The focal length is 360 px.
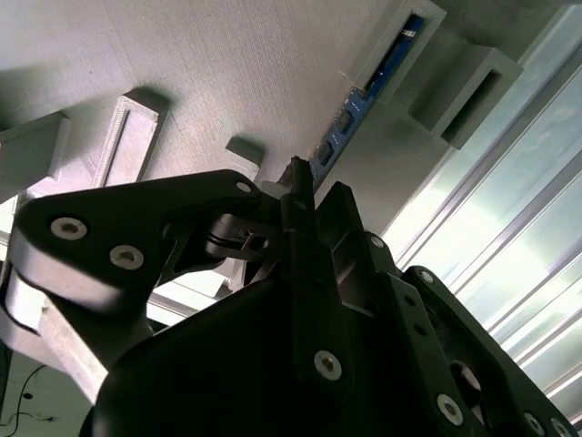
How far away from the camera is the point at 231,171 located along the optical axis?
0.388 feet

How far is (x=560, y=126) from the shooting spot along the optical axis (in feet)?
0.546

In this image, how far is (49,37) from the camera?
0.147 meters

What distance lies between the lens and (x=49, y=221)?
7.1 cm

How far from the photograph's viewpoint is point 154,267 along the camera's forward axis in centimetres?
7.3

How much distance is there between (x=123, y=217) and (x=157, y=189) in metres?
0.016

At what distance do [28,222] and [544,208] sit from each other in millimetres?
218

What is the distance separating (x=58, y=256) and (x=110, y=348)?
19mm

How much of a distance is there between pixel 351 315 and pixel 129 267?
53mm

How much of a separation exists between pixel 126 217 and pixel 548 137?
186 millimetres

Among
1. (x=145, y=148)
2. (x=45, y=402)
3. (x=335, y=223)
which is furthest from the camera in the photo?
(x=45, y=402)

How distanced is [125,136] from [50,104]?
40 millimetres

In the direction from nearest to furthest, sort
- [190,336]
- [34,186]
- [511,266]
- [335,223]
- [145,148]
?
[190,336]
[335,223]
[145,148]
[34,186]
[511,266]

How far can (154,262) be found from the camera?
7.4 cm

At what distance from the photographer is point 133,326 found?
2.78 inches

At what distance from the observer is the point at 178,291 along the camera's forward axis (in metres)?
0.221

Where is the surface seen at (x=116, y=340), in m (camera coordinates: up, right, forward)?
(-0.023, -0.032, 0.067)

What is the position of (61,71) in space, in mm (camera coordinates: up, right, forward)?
(62, -98, 153)

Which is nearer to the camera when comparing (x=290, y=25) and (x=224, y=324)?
(x=224, y=324)

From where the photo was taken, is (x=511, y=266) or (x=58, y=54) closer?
(x=58, y=54)

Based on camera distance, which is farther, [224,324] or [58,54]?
[58,54]

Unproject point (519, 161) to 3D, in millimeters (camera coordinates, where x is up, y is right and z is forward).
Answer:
(26, 113, 175)

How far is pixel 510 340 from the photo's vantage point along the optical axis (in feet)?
0.763
